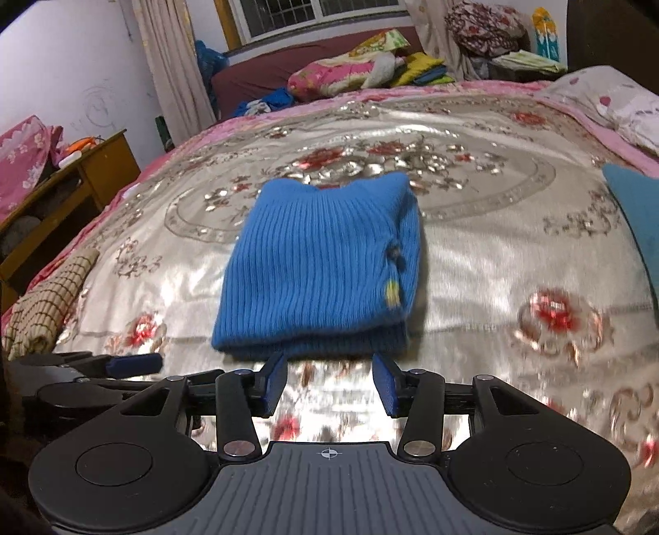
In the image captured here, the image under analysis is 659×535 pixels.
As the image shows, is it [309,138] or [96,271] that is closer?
[96,271]

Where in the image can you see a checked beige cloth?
(45,305)

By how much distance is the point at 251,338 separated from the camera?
0.752ft

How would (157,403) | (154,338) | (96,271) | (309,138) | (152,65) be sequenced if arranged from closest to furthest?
(157,403)
(154,338)
(96,271)
(309,138)
(152,65)

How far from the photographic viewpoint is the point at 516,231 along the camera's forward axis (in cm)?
27.8

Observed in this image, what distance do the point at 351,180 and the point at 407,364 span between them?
0.331 meters

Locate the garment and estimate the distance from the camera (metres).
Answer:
[321, 268], 0.239 metres

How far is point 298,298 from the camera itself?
23.1 cm

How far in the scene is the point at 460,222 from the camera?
313 mm

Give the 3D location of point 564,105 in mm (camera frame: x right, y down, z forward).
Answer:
(663, -507, 564)

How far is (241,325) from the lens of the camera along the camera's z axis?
234 millimetres

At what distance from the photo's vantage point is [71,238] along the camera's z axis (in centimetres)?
102.1

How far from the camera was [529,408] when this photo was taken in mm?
63

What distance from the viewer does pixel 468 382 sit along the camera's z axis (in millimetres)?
190

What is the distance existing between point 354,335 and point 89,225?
98.6cm

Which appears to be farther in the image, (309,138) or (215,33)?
(215,33)

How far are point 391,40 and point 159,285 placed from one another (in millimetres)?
1917

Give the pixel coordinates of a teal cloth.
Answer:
[639, 214]

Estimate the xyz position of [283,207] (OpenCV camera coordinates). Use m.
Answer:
(-0.047, -0.078, 0.303)

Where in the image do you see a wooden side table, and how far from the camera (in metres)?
(77, 177), 1.014 metres

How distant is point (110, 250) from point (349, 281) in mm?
561
